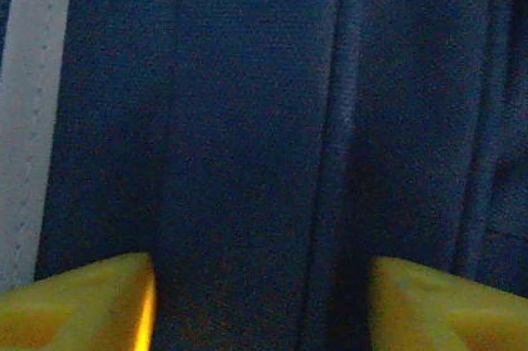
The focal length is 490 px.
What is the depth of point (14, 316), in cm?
7.1
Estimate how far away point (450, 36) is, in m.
0.095
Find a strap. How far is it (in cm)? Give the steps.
Position in the image: (40, 0)
Edge pixels: (4, 46), (61, 54)
Apparent size = √((61 - 4)² + (54 - 46)²) = 58 px
Real size ≈ 1.1 cm
Depth = focal length × real size / apparent size = 490 × 1.1 / 58 = 9.3 cm
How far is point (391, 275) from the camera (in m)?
0.082
